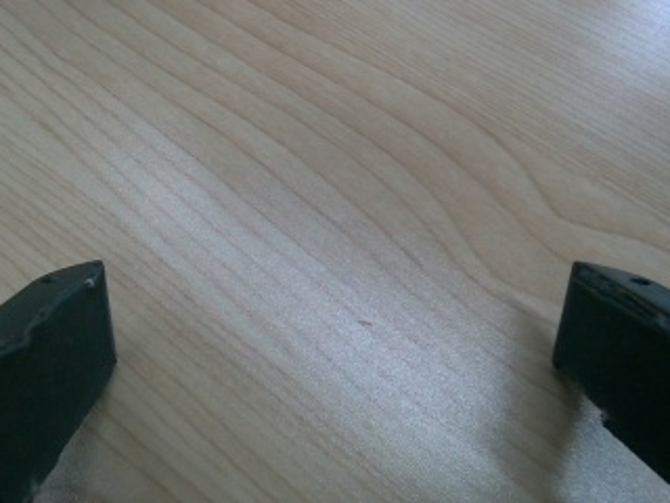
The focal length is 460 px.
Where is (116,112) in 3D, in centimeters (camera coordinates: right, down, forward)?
(-6.2, -4.0, 12.4)

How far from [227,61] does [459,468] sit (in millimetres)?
123

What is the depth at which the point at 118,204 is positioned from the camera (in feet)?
0.364

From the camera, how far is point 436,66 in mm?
140

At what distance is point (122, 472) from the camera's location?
8.5cm

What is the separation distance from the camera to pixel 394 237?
11.3 cm

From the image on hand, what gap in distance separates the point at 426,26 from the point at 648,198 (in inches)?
3.18

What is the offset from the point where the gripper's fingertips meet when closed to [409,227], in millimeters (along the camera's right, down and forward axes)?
(20, -12, 2)

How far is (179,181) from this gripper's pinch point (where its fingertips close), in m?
0.046

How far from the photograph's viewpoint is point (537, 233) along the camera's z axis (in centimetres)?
11.7

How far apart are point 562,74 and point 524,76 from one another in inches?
0.45

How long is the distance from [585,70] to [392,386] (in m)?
0.113

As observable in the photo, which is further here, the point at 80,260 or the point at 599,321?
the point at 80,260

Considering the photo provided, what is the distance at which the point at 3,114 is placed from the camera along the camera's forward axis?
121 mm

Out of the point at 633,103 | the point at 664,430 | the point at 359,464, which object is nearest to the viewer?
the point at 664,430

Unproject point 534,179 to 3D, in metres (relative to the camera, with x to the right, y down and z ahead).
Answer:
(0.052, -0.019, 0.124)

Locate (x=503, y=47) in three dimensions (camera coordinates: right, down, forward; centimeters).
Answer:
(5.2, -6.3, 14.5)

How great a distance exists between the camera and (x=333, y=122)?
0.127m

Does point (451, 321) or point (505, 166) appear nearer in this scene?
point (451, 321)

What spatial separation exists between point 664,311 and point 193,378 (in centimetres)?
8.3

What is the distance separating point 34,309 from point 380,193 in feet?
0.268

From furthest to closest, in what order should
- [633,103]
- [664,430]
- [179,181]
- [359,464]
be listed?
[633,103] → [179,181] → [359,464] → [664,430]

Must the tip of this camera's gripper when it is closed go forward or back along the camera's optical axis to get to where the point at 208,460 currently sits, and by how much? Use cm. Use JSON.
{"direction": "back", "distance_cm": 2.5}

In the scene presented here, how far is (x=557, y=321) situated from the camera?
107mm

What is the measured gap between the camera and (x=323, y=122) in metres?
0.127

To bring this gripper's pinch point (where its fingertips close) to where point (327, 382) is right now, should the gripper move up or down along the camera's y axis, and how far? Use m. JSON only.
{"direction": "down", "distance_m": 0.021}

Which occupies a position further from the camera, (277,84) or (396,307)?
(277,84)
